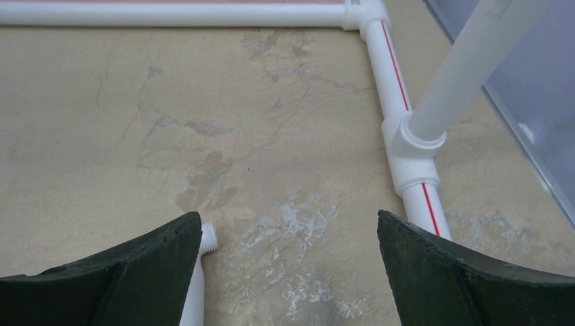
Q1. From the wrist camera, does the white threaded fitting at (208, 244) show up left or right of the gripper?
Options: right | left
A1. left

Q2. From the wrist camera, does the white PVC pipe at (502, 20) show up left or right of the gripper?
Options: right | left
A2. right

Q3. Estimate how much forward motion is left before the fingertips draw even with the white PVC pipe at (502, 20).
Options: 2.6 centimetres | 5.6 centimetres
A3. 5.6 centimetres

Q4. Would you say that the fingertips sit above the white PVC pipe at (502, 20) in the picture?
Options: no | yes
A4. no

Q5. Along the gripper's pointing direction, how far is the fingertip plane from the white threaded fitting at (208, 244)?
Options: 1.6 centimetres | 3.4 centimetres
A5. 1.6 centimetres

